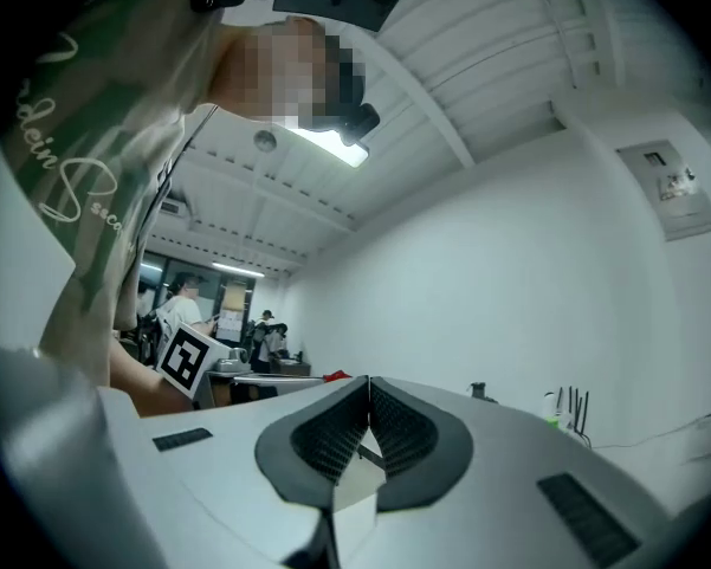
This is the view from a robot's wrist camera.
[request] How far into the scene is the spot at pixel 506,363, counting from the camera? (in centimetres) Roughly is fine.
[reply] 80 centimetres from the camera.
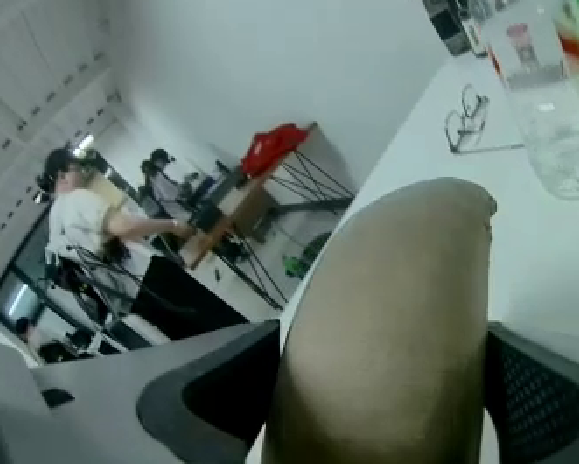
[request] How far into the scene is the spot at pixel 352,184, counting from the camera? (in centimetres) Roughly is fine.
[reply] 177 centimetres from the camera.
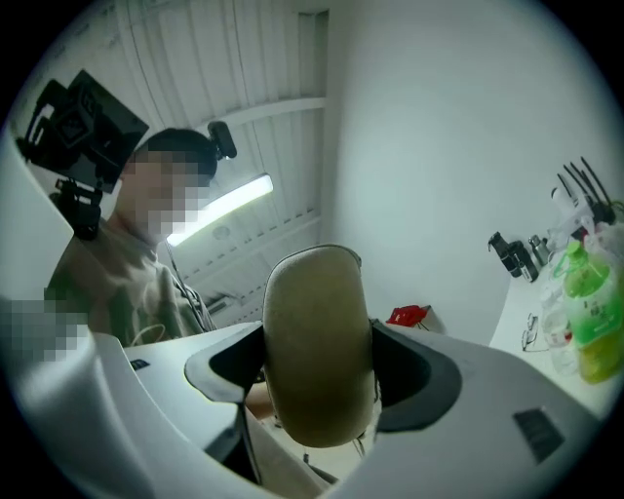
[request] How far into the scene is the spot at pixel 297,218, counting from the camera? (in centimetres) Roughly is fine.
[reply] 253 centimetres from the camera.
